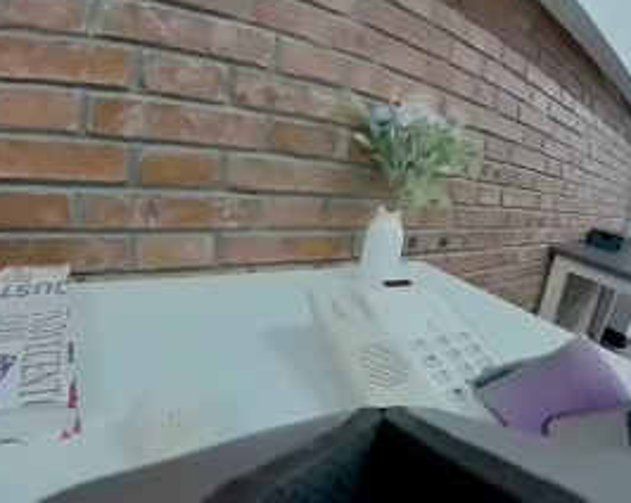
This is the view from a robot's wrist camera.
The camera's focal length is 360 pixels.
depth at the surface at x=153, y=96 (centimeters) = 42.9
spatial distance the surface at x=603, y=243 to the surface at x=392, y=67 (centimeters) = 136.1
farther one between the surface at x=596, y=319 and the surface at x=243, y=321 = surface at x=596, y=319
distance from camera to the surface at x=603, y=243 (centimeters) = 127.7
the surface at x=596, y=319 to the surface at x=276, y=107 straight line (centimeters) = 242.4
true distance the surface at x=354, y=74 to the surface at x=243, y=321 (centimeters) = 42.6
